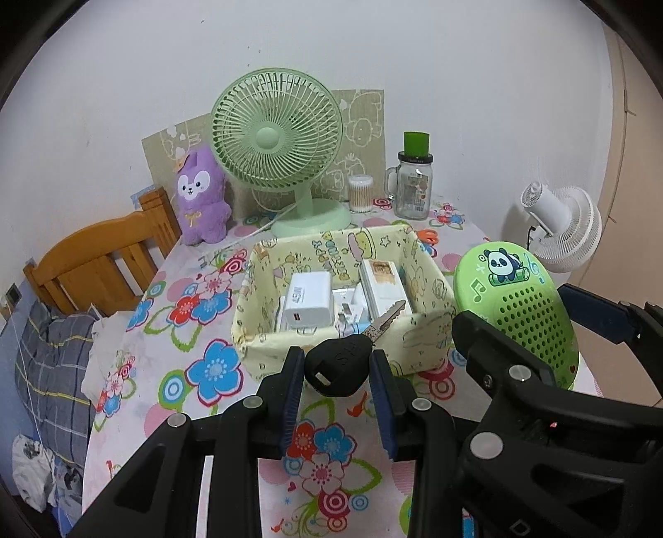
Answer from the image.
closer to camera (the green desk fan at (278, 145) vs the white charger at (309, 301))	white charger
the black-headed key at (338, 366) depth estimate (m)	0.119
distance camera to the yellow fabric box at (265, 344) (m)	0.188
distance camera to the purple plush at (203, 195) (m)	0.467
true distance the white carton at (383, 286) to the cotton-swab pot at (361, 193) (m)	0.317
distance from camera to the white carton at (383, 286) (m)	0.293
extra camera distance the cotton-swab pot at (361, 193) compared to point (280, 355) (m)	0.333
